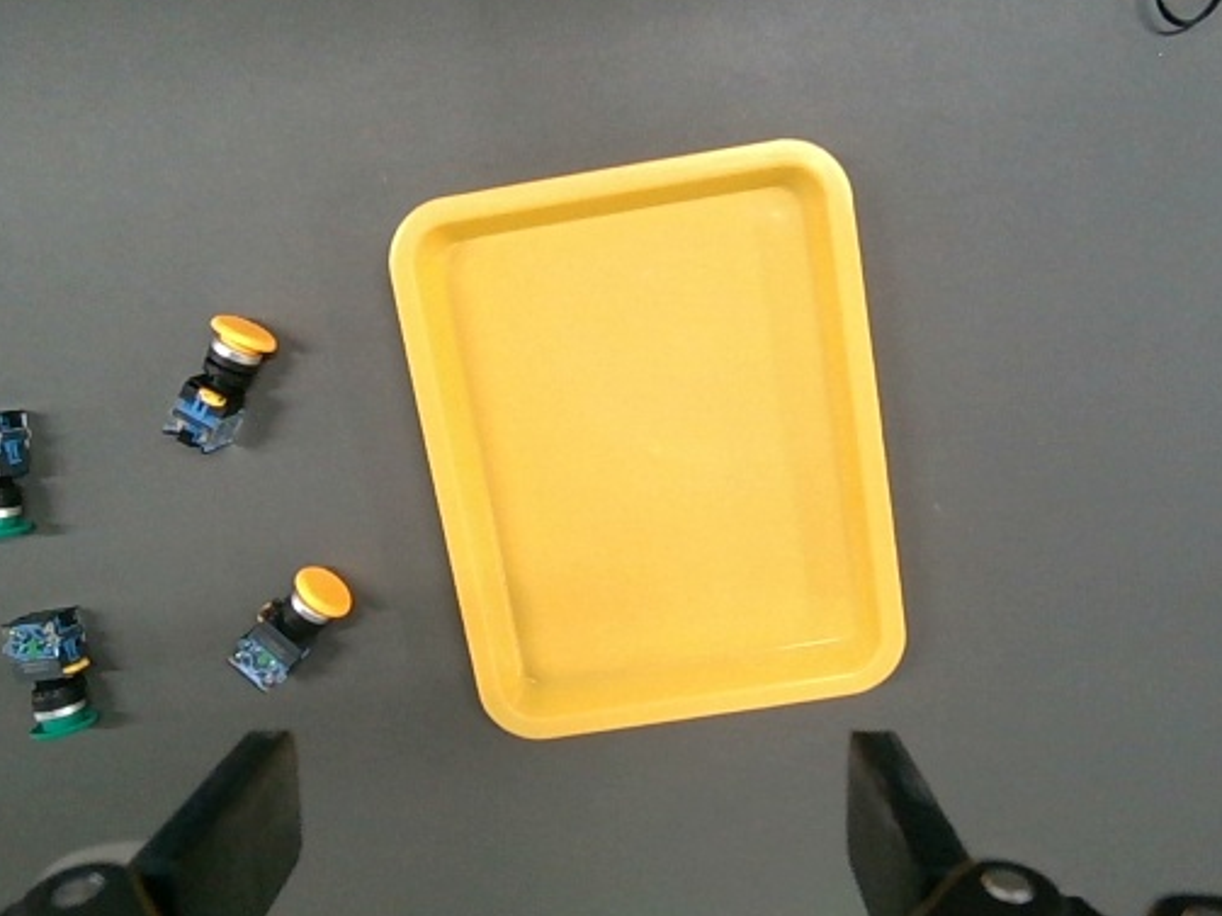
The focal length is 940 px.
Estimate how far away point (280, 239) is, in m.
0.567
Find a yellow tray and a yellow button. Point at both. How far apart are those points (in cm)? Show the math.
Yellow tray: at (640, 338), depth ≈ 56.7 cm
Yellow button: at (326, 594), depth ≈ 59.0 cm
Offset in the image plane ≈ 25.2 cm
Depth offset = 59.0 - 56.7 = 2.3 cm
Distance = √(offset in the image plane² + depth offset²) = √(25.2² + 2.3²) = 25.3 cm
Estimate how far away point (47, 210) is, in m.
0.568
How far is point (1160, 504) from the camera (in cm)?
57.9
